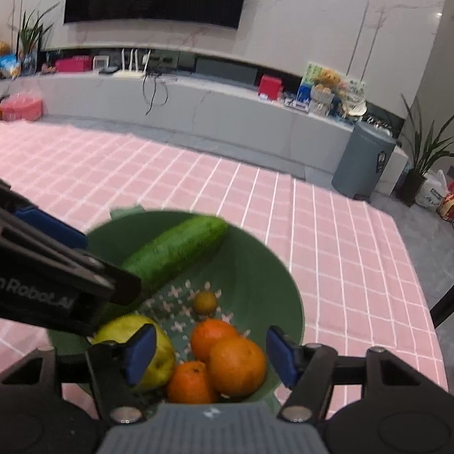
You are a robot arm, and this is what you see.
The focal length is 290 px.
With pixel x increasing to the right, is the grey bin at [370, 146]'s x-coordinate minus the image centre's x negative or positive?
Positive.
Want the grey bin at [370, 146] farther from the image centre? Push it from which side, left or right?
Left.
